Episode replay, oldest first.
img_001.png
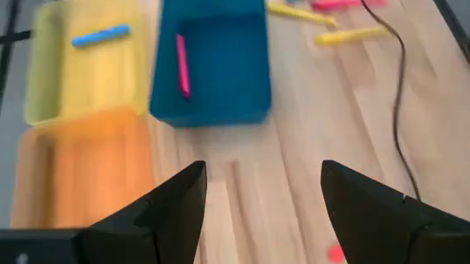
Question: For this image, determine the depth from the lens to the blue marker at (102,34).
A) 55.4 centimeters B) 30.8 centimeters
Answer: A) 55.4 centimeters

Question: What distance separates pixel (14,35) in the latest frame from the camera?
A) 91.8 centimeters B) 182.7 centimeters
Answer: B) 182.7 centimeters

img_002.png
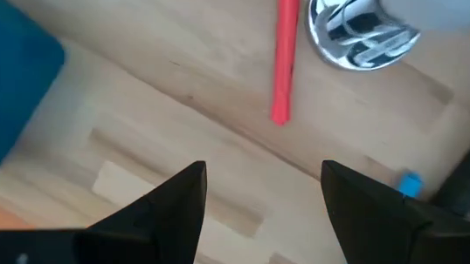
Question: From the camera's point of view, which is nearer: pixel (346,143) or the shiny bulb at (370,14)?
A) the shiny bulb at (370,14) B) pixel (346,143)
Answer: A) the shiny bulb at (370,14)

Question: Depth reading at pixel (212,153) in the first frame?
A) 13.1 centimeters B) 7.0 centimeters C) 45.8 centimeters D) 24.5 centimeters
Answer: C) 45.8 centimeters

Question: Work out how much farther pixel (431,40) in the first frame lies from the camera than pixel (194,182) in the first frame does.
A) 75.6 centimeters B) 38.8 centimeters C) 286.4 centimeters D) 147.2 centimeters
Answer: B) 38.8 centimeters

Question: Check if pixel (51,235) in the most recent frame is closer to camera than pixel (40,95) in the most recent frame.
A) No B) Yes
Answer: B) Yes

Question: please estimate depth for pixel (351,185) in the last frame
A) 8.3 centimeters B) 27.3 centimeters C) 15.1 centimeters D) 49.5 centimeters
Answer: A) 8.3 centimeters

